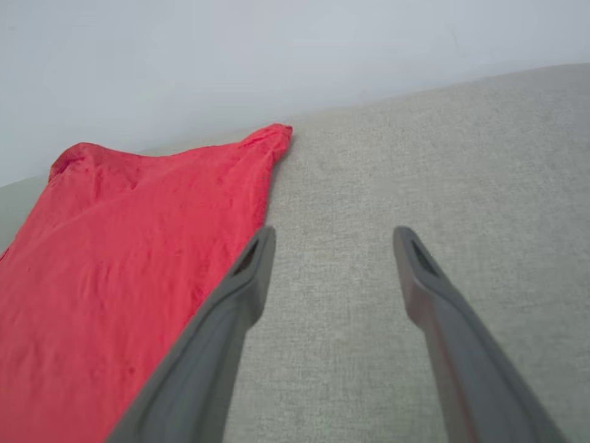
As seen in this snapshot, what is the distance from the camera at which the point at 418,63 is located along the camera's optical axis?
440 mm

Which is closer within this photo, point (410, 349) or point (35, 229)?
point (410, 349)

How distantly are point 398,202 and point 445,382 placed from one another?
0.180 meters

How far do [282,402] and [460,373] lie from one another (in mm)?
146

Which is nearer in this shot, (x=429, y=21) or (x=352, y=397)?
(x=352, y=397)

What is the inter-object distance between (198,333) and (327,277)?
0.148 m

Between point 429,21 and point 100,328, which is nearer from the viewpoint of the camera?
point 100,328

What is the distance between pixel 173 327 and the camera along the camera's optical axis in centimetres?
22.7

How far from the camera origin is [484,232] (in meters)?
0.193

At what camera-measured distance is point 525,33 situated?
38.2 centimetres

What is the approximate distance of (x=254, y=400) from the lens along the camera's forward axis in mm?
183

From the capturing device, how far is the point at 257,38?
44.3 cm

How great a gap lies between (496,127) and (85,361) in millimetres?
386

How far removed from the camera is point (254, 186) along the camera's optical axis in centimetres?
27.4

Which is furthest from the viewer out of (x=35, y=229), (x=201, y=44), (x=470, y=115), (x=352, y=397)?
(x=201, y=44)

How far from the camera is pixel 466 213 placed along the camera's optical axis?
0.675 feet

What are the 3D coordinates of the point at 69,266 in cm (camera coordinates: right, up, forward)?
(-21.6, -4.3, 30.9)

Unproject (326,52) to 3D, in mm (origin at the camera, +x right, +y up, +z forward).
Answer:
(47, 256, 447)

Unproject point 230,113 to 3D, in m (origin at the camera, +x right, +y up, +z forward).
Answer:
(-0.114, 0.194, 0.552)

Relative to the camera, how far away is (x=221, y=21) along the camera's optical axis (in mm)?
432

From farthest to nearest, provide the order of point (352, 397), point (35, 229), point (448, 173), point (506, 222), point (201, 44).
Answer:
point (201, 44)
point (35, 229)
point (448, 173)
point (506, 222)
point (352, 397)

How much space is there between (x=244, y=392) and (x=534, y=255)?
0.202m

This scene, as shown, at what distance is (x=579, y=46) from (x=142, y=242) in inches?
25.02
